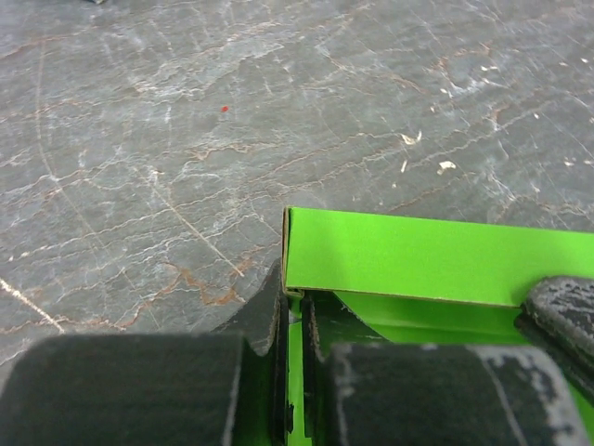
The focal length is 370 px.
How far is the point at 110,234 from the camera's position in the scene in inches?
7.46

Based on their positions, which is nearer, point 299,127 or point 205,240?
point 205,240

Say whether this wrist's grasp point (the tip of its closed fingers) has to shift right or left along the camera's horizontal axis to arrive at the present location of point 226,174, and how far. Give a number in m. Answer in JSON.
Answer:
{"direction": "left", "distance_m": 0.039}

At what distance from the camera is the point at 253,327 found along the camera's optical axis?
8.4 centimetres

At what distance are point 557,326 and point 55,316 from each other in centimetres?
20.1

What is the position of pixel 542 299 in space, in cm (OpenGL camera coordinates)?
(5.6, -1.8, -8.4)

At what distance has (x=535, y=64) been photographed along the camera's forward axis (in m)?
0.219

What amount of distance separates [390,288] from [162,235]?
0.136 meters

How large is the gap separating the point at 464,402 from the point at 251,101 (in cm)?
21.2

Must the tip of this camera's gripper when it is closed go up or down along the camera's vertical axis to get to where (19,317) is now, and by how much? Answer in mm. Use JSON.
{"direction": "down", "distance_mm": 26}

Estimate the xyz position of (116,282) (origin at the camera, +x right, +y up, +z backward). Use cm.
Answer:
(-9.2, -2.9, -17.9)

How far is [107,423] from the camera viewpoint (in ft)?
0.096

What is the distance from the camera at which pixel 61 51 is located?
0.796ft

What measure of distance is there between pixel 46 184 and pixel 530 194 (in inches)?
10.34

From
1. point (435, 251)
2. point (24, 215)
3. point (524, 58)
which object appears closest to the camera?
point (435, 251)

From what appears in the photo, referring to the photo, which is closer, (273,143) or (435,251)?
(435,251)

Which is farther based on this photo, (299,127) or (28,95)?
(28,95)

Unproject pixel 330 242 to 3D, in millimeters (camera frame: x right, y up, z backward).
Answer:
(7, -5, -97)

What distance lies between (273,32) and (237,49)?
0.088 feet

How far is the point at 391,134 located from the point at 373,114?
0.65 inches

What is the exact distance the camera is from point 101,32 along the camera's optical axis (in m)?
0.247

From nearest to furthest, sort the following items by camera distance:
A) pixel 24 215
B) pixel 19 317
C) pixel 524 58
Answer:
pixel 19 317 < pixel 24 215 < pixel 524 58

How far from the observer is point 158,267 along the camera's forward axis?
18.1 centimetres

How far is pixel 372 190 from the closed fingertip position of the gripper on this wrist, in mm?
68

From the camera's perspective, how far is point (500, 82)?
0.215m

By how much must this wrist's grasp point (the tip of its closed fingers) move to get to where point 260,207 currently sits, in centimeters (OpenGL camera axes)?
(-2.0, 2.8, -4.2)

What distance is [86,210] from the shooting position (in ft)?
0.642
